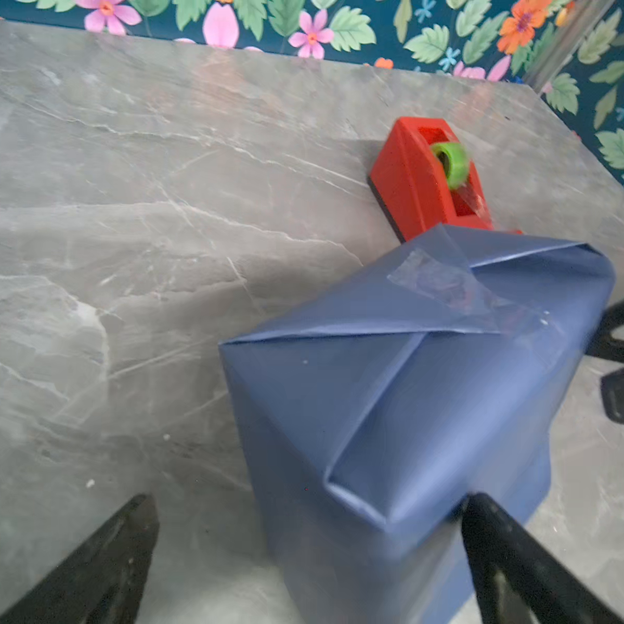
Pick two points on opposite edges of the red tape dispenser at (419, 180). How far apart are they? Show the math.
True size ~ 9.1 cm
Endpoints: (375, 193), (474, 165)
Apparent size = sqrt((474 - 375)**2 + (193 - 165)**2) = 103 px
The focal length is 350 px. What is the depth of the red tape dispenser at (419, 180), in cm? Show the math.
Distance = focal length * true size / apparent size = 350 * 9.1 / 103 = 30.9 cm
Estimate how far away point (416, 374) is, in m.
0.10
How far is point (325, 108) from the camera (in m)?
0.41
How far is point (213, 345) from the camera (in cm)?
23.4
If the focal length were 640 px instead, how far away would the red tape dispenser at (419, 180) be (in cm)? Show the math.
Distance = focal length * true size / apparent size = 640 * 9.1 / 103 = 56.5 cm
